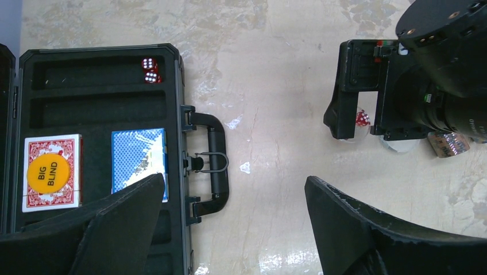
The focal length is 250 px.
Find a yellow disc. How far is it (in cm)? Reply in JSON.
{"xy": [47, 171], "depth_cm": 29.8}
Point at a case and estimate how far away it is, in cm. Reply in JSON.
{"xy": [83, 94], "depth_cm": 32.4}
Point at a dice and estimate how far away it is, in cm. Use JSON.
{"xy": [153, 77], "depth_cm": 33.7}
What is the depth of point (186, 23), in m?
0.403
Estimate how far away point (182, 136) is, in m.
0.332
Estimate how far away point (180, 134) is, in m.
0.323
